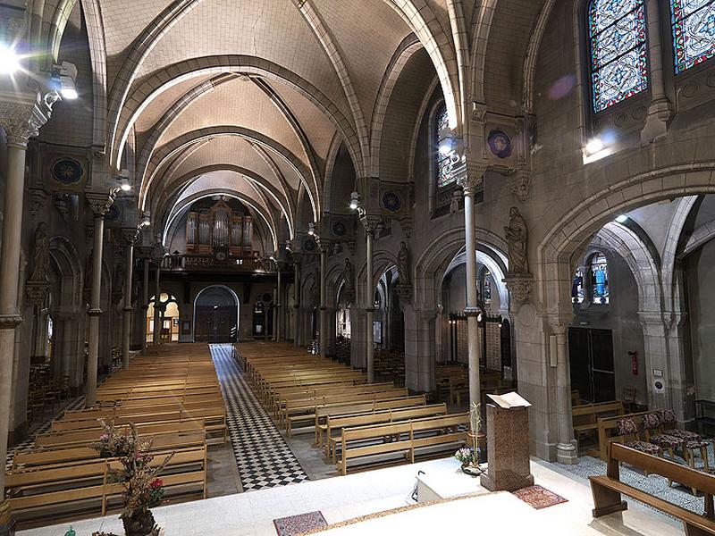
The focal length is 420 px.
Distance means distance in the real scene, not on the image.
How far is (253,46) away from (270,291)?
2266 centimetres

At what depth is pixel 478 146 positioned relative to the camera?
834 cm

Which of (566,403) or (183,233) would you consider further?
(183,233)

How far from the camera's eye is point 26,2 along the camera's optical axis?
17.9 feet

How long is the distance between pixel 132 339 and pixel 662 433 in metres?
26.1

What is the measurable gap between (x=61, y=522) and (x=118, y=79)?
960cm

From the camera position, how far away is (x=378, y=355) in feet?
67.6

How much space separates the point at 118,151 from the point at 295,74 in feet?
19.8

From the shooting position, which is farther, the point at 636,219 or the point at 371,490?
the point at 636,219

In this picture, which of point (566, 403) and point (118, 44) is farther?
point (118, 44)

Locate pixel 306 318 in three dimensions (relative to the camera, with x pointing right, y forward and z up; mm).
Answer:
(-3004, 24578, -2951)

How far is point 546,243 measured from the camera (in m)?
8.04

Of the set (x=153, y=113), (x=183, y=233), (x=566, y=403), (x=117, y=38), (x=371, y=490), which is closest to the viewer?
(x=371, y=490)

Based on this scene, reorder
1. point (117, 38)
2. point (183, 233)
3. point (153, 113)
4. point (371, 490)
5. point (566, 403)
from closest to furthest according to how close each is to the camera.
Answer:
1. point (371, 490)
2. point (566, 403)
3. point (117, 38)
4. point (153, 113)
5. point (183, 233)

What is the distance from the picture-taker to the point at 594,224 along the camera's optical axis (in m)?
7.36

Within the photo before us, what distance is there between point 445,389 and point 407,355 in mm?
2523

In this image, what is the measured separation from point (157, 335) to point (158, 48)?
23.1m

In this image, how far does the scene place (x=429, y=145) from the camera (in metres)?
12.9

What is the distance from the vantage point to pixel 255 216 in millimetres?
34188

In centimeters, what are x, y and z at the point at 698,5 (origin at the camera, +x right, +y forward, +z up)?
(497, 612, 382)

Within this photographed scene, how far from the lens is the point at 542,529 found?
4.56 meters

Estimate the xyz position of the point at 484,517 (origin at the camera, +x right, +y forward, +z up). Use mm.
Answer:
(1463, 4832, -2870)

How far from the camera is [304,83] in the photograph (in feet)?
45.2
